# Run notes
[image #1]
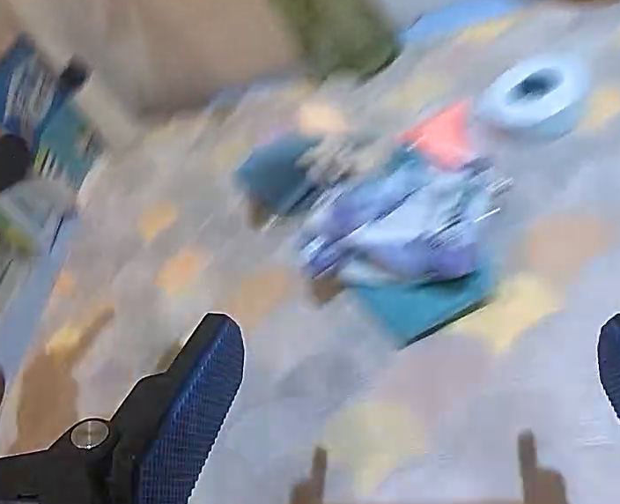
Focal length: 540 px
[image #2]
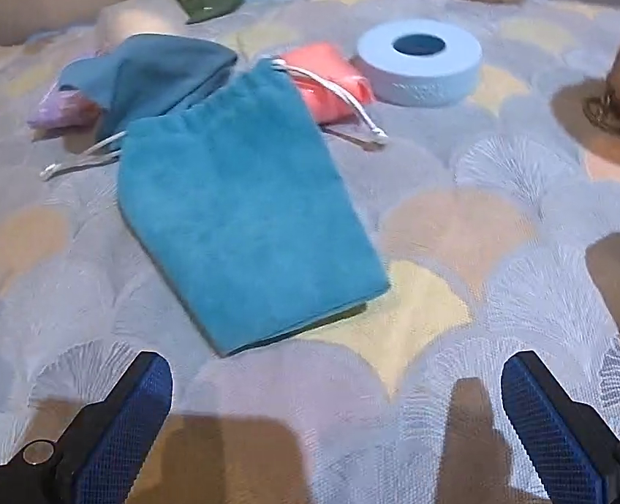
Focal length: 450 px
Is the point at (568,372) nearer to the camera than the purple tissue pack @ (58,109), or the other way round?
the point at (568,372)

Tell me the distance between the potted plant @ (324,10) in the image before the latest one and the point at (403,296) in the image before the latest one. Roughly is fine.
about 301 mm

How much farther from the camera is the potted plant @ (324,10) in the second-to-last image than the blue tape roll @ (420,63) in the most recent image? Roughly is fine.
252 mm

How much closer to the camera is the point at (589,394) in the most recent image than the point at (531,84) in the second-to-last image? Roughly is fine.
196 mm

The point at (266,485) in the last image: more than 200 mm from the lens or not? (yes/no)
no

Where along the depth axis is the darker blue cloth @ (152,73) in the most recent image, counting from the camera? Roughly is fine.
about 197 mm

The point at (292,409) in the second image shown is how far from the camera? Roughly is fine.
about 128 mm

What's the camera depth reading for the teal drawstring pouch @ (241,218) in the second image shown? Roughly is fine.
about 167 mm

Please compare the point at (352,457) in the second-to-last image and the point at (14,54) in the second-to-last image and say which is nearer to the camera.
the point at (352,457) in the second-to-last image

